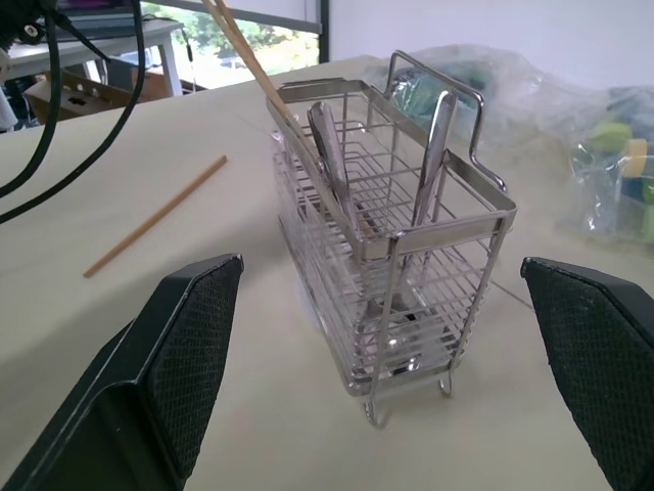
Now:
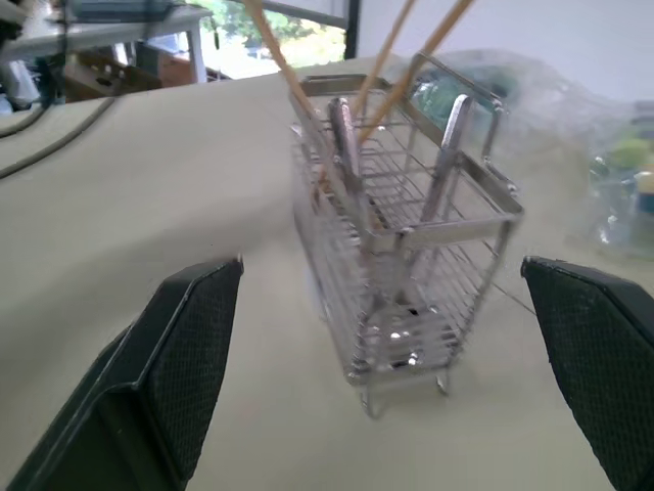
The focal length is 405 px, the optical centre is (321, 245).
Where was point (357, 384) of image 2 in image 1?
[358, 394]
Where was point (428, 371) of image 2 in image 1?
[430, 375]
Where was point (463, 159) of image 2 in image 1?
[450, 157]
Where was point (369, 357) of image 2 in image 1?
[368, 366]
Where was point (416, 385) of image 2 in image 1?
[418, 389]
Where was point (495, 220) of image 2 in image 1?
[488, 218]
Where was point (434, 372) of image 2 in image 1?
[436, 375]
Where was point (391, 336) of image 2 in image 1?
[389, 342]
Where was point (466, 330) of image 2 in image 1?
[465, 331]
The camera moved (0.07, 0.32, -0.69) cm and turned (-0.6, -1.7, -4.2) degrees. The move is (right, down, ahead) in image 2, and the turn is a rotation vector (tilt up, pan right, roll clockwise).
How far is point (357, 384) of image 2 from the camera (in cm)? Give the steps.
Match in image 1: (358, 394)
Lens distortion: small
With the camera's turn undone = (358, 394) rotated by (0.6, 1.7, 4.2) degrees = (359, 392)
Disparity in y = 392 − 384 = 8 px, too small to triangulate
Estimated depth ≈ 26.6 cm
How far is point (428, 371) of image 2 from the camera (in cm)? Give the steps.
Match in image 1: (430, 375)
Lens distortion: small
With the camera's turn undone = (430, 375) rotated by (0.6, 1.7, 4.2) degrees = (433, 379)
Disparity in y = 379 − 371 = 8 px, too small to triangulate
Estimated depth ≈ 27.3 cm
